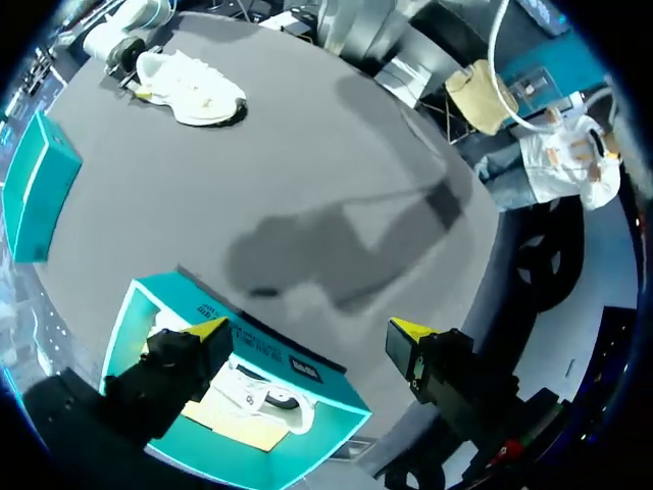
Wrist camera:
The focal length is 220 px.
Estimate how far from the lens point <271, 135> is. Answer: 363 millimeters
If you stretched a string from point <271, 135> straight to point <188, 210>, how long would it be? Answer: 205 millimeters
Say the depth of point <372, 149>. Answer: 410 millimeters
Between point <150, 242> and point <496, 179>, how much farther out is the latter? Answer: 632 millimeters
